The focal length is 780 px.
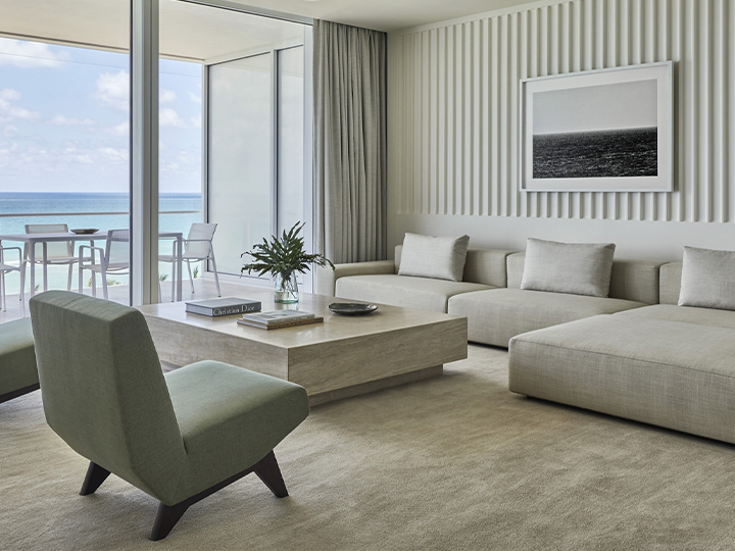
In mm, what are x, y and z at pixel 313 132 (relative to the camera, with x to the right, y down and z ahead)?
(-455, -1212, 6543)

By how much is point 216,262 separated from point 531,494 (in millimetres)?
3952

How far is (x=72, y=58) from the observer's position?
5.12m

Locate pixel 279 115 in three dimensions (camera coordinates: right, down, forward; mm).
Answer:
(-743, -1342, 6488)

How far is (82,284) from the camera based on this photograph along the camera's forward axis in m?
5.32

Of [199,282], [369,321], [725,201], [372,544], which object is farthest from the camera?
[199,282]

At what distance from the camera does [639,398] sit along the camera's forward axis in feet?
11.2

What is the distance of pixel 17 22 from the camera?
4898mm

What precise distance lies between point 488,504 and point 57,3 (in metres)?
4.32

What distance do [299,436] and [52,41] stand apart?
3357 millimetres

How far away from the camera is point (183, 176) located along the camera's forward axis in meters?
5.79

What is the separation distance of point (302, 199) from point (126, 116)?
1799mm

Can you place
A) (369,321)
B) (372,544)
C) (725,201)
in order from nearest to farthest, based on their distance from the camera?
(372,544)
(369,321)
(725,201)

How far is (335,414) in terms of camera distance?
11.8 ft

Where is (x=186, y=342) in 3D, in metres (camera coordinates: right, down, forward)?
(-0.95, 0.35, 4.04)

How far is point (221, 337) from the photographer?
3.82 meters

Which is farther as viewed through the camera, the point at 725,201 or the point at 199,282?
the point at 199,282

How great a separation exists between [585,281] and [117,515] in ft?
11.8

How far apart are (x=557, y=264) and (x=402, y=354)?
1814 mm

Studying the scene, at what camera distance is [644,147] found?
5330 mm

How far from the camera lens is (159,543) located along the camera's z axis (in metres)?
2.24

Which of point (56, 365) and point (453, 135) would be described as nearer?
point (56, 365)

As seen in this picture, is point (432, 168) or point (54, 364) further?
point (432, 168)
